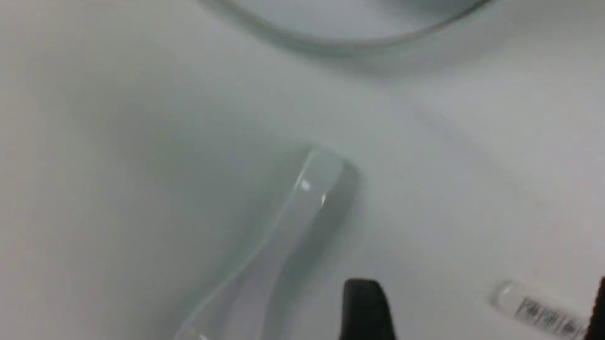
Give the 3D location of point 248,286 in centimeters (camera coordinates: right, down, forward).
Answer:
(-2.6, 5.6, 27.0)

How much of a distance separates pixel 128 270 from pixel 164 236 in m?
0.03

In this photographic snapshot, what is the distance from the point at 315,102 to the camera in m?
0.26

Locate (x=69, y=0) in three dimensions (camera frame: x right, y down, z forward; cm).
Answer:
(-10.3, -7.5, 25.0)

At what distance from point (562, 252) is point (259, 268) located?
14.3 centimetres

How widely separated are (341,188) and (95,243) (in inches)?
4.72

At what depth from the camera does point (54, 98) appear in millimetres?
255

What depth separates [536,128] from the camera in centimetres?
26.0

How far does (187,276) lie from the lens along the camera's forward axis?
0.27 metres

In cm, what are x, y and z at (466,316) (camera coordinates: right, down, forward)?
(7.9, 7.1, 27.4)

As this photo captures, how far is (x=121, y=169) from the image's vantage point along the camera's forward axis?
0.26m

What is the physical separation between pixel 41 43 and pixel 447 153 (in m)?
0.19

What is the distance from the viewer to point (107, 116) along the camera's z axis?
25.7cm

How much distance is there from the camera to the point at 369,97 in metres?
0.26

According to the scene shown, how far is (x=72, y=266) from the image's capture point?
10.55 inches

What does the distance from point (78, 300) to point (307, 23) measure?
171mm

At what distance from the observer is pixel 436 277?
0.27m

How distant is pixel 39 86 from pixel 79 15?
0.04m
